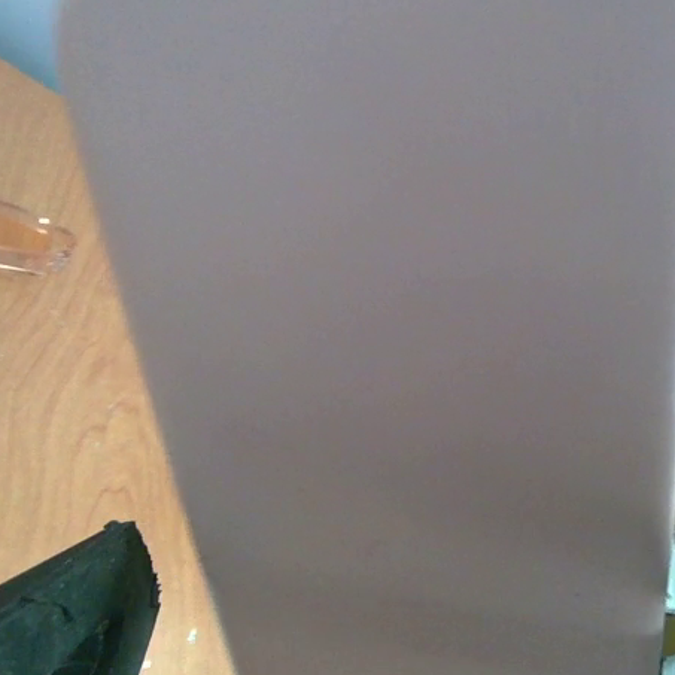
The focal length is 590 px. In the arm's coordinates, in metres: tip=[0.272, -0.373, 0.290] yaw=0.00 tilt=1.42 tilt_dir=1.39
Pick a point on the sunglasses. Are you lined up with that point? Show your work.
Sunglasses: at (9, 239)
Where the gripper would land, going straight down: left of the image
Error right in the image ≈ -0.114 m (measured parallel to the ground, though from here the point appears right of the landing spot)
Error up in the image ≈ 0.295 m
Image right, in the arm's axes = (cos(yaw), sin(yaw)) = (cos(0.00), sin(0.00)) = (1.000, 0.000)
Image up, in the arm's axes = (-sin(yaw), cos(yaw)) = (0.000, 1.000)
Move = error right × image right + error up × image up = -0.114 × (1.000, 0.000) + 0.295 × (0.000, 1.000) = (-0.114, 0.295) m
New position = tip + move = (0.272, -0.373) + (-0.114, 0.295) = (0.158, -0.078) m
Length of the move = √((-0.114)² + 0.295²) = 0.316 m
Lined up (within 0.02 m)? 0.316 ≥ 0.02, so no
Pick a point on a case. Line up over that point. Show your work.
Case: at (395, 347)
Where the gripper would land, going straight down: left of the image
Error right in the image ≈ -0.034 m (measured parallel to the ground, though from here the point appears right of the landing spot)
Error up in the image ≈ 0.003 m
Image right, in the arm's axes = (cos(yaw), sin(yaw)) = (cos(0.00), sin(0.00)) = (1.000, 0.000)
Image up, in the arm's axes = (-sin(yaw), cos(yaw)) = (0.000, 1.000)
Move = error right × image right + error up × image up = -0.034 × (1.000, 0.000) + 0.003 × (0.000, 1.000) = (-0.034, 0.003) m
New position = tip + move = (0.272, -0.373) + (-0.034, 0.003) = (0.238, -0.370) m
Length of the move = √((-0.034)² + 0.003²) = 0.034 m
Lined up to begin with (within 0.02 m)? 0.034 ≥ 0.02, so no
